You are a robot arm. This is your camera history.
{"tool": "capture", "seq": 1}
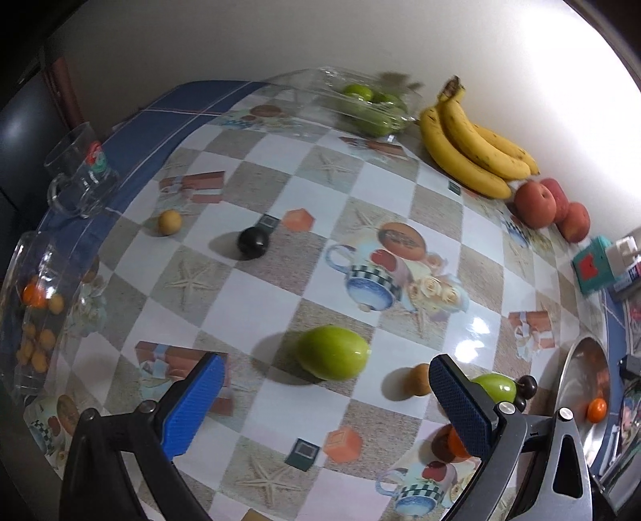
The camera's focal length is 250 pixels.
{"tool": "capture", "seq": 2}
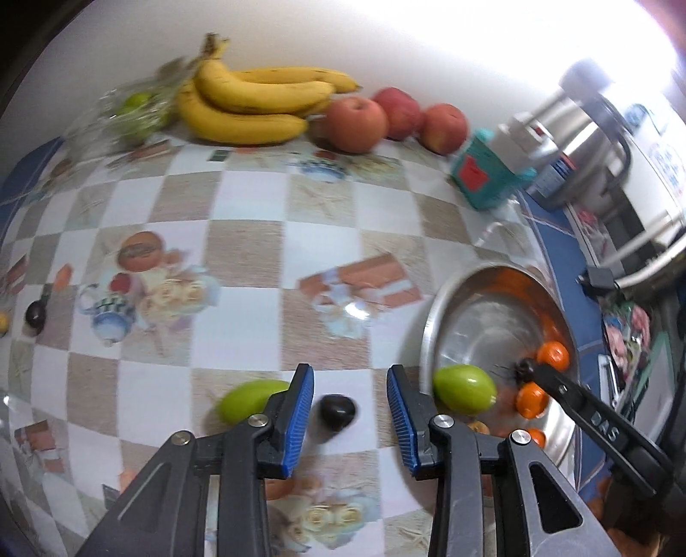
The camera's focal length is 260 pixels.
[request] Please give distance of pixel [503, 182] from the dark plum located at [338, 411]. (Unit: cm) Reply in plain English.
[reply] roughly 29.2 cm
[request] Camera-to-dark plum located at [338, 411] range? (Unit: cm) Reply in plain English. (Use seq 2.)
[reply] Its depth is about 15.4 cm.
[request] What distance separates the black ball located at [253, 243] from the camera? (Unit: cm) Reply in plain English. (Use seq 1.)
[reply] Maybe 19.6 cm.
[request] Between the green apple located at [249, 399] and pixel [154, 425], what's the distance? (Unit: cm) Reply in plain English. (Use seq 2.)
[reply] Somewhere around 8.7 cm.
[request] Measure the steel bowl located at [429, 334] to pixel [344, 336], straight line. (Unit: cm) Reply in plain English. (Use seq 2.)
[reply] Straight line: 6.2 cm.
